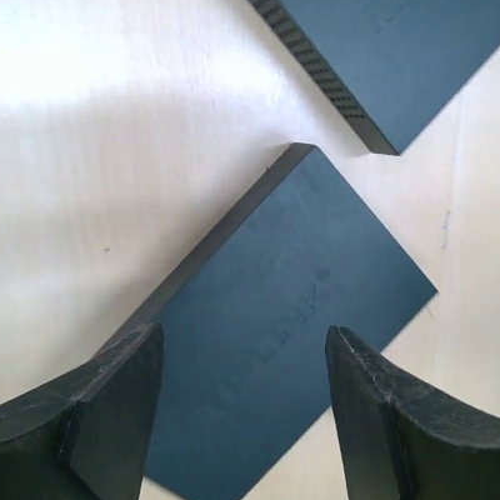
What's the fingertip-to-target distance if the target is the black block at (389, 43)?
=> 0.133 meters
